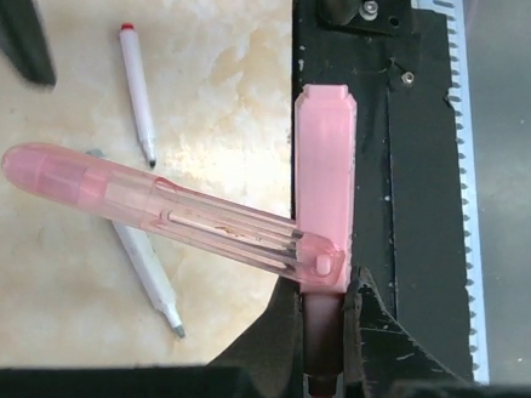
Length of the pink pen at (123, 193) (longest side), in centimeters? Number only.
8.4
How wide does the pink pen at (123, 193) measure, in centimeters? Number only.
1.2
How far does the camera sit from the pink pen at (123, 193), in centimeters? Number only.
12.1
